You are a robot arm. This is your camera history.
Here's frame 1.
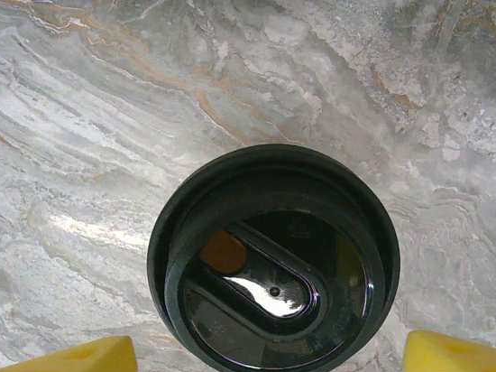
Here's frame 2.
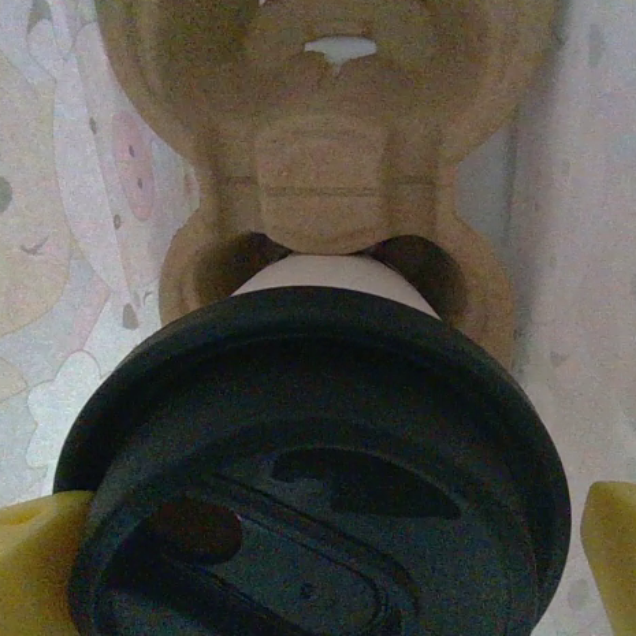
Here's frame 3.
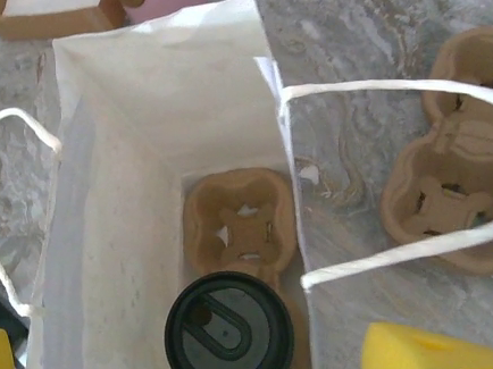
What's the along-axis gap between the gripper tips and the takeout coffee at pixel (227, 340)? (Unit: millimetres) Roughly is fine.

151 millimetres

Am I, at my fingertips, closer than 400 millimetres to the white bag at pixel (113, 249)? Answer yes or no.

Yes

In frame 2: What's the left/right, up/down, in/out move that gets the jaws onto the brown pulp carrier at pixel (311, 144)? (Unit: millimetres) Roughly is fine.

Left by 8 millimetres; up by 52 millimetres; forward by 67 millimetres

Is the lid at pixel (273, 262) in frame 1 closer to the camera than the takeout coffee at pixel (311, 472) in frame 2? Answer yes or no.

No

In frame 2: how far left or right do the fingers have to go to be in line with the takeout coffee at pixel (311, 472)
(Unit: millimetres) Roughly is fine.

Left by 5 millimetres

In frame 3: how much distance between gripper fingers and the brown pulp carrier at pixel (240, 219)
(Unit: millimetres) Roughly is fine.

362 millimetres

